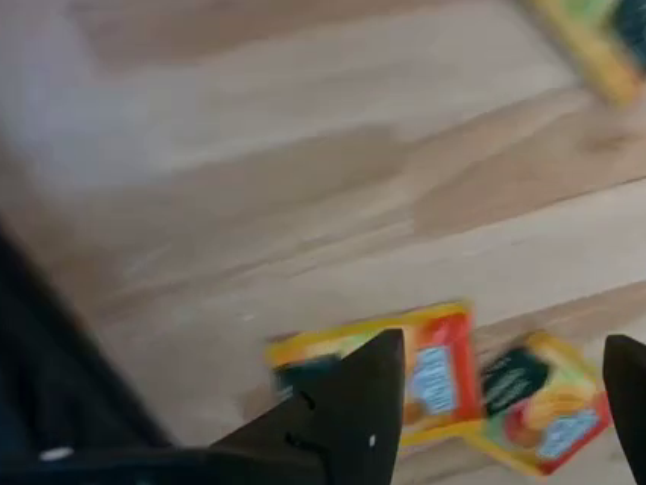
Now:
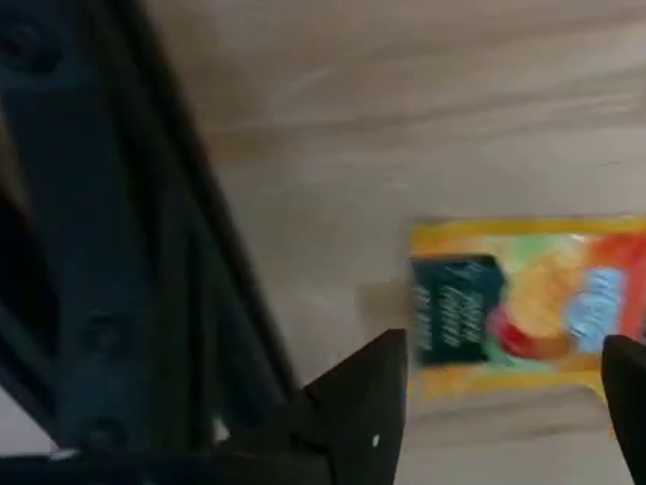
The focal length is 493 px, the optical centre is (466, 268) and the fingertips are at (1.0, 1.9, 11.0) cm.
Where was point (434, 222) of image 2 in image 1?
[284, 338]
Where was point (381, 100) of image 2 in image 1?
[215, 258]
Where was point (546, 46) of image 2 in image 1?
[331, 203]
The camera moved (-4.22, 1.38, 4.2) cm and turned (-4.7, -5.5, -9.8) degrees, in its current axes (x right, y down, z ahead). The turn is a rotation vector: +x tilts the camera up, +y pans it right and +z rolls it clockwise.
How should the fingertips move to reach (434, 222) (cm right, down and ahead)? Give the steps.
Same point in image 1: (284, 338)
Lens distortion: small
With the camera's turn undone = (284, 338) rotated by (4.7, 5.5, 9.8) degrees = (331, 269)
Shift in x = 331 - 434 = -103 px
Pixels from centre = 331 - 466 = -135 px
Depth = (focal length × move right - pixels from centre × move ahead) / shift = (493 × (-4.22) - (-135) × 4.2) / (-103) = (-2080.46 - (-567)) / (-103) = -1513.46 / (-103) = 14.7 cm
Right of the camera = (x - centre x) × depth / focal length = (434 - 466) × 14.7 / 493 = -1.0 cm
Down from the camera = (y - centre y) × depth / focal length = (222 - 268) × 14.7 / 493 = -1.4 cm
Offset = (right, down, depth) - fingertips = (-1.0, -1.4, 14.7) - (1.0, 1.9, 11.0) = (-2.0, -3.3, 3.7) cm
Between the fingers? no
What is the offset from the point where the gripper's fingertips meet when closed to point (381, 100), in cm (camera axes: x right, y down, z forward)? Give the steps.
Same point in image 1: (215, 258)
Lens distortion: small
With the camera's turn undone = (215, 258) rotated by (4.7, 5.5, 9.8) degrees = (278, 182)
Shift in x = 278 - 381 = -103 px
Pixels from centre = 278 - 466 = -188 px
Depth = (focal length × move right - pixels from centre × move ahead) / shift = (493 × (-4.22) - (-188) × 4.2) / (-103) = (-2080.46 - (-789.6)) / (-103) = -1290.86 / (-103) = 12.5 cm
Right of the camera = (x - centre x) × depth / focal length = (381 - 466) × 12.5 / 493 = -2.2 cm
Down from the camera = (y - centre y) × depth / focal length = (100 - 268) × 12.5 / 493 = -4.3 cm
Offset = (right, down, depth) - fingertips = (-2.2, -4.3, 12.5) - (1.0, 1.9, 11.0) = (-3.2, -6.2, 1.5) cm
Between the fingers? no
